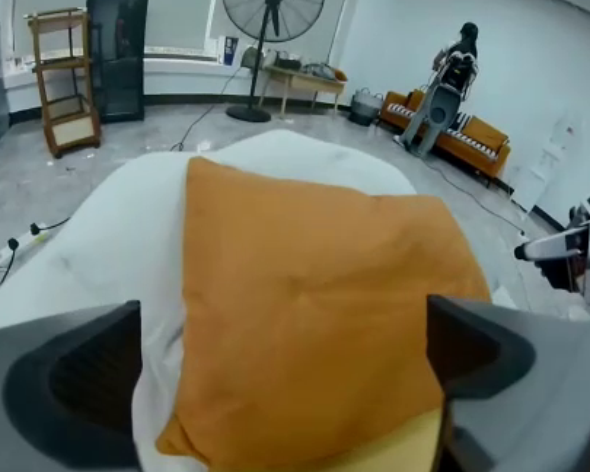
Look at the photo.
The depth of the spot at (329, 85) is 198 cm.
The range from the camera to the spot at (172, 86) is 151 cm.
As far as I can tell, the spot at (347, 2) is 186 cm from the camera.
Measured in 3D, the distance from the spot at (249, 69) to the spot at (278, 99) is 54 cm.
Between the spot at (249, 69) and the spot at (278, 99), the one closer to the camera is the spot at (249, 69).
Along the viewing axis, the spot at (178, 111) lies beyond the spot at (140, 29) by 71 cm.
